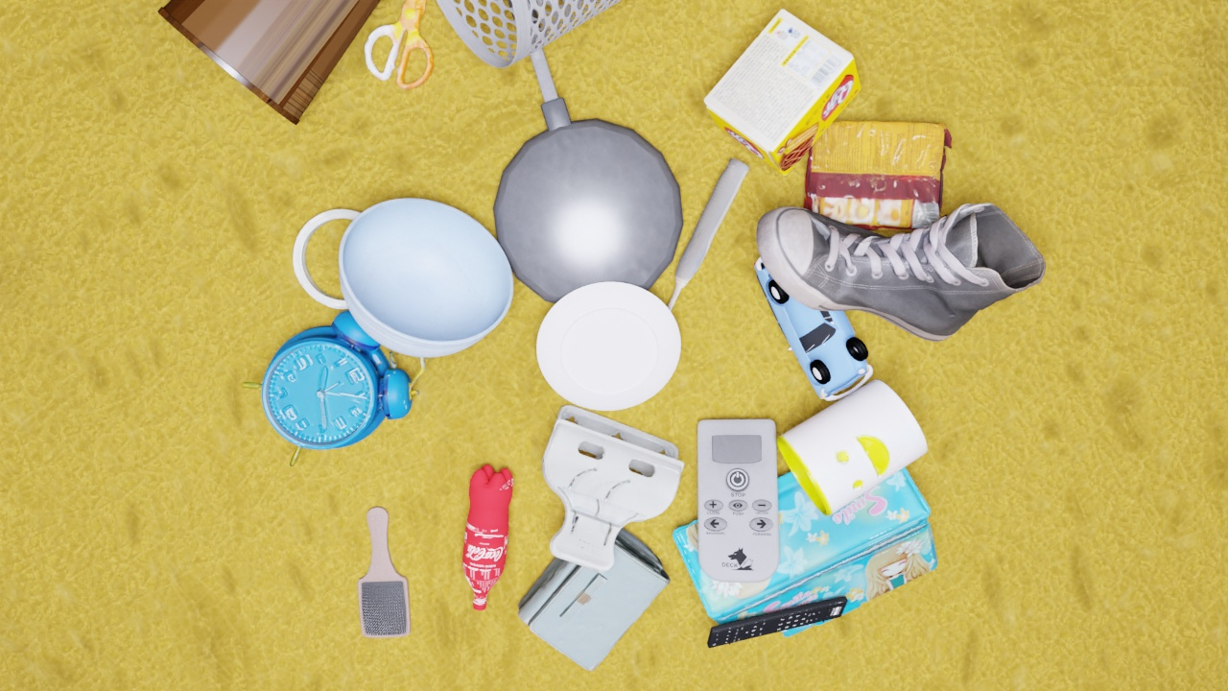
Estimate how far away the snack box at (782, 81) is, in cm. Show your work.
Opposite edges: (828, 38), (739, 143)
Physical size across the line of sight ≈ 12.0 cm
Size in the image = √((828 - 739)² + (143 - 38)²) = 138 px
Focal length ≈ 880 px
Distance = focal length · physical size / size in the image = 880 · 12.0 / 138 = 76.5 cm
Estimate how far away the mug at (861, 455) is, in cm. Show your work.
Opposite edges: (797, 482), (909, 409)
Physical size across the line of sight ≈ 12.0 cm
Size in the image = √((909 - 797)² + (482 - 409)²) = 134 px
Distance = focal length · physical size / size in the image = 880 · 12.0 / 134 = 78.8 cm
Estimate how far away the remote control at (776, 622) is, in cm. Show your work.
Opposite edges: (708, 637), (846, 605)
Physical size across the line of sight ≈ 13.5 cm
Size in the image = √((846 - 708)² + (637 - 605)²) = 142 px
Distance = focal length · physical size / size in the image = 880 · 13.5 / 142 = 83.7 cm
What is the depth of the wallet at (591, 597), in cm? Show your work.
Opposite edges: (637, 538), (548, 644)
Physical size across the line of sight ≈ 13.6 cm
Size in the image = √((637 - 548)² + (644 - 538)²) = 138 px
Distance = focal length · physical size / size in the image = 880 · 13.6 / 138 = 86.7 cm
